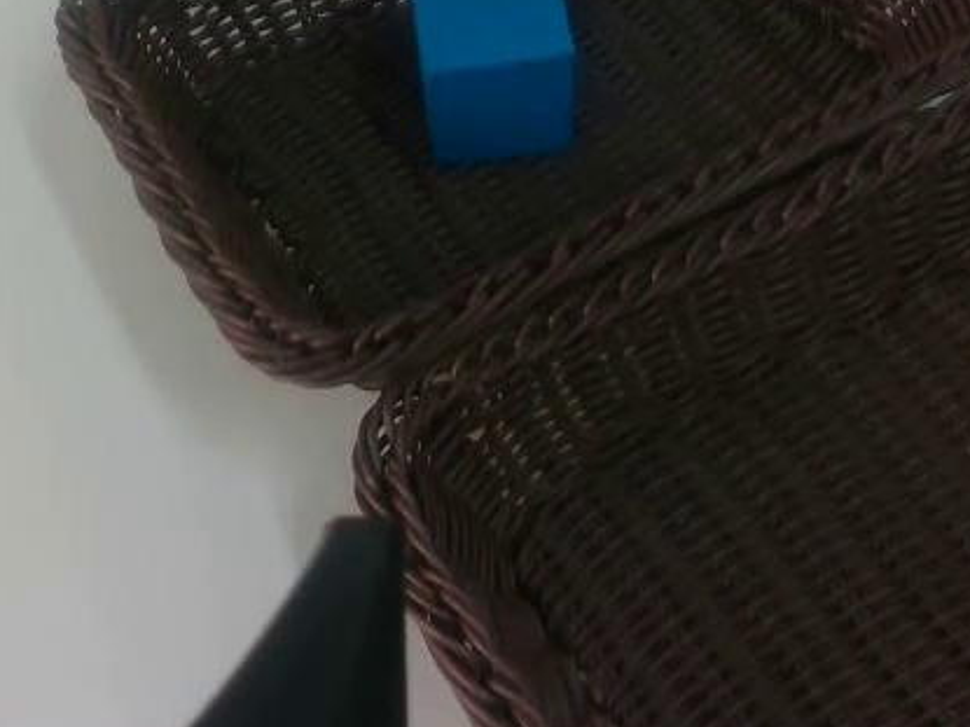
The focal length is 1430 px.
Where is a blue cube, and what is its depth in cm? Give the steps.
Pixel: (494, 57)
Edges: (420, 65), (573, 45)
Size in pixels = √((573 − 420)² + (65 − 45)²) = 154 px
Real size ≈ 5.0 cm
Distance from the camera = focal length × real size ÷ size in pixels = 1430 × 5.0 ÷ 154 = 46.4 cm
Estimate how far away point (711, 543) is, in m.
0.42
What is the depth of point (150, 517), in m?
0.45
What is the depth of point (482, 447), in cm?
41.9
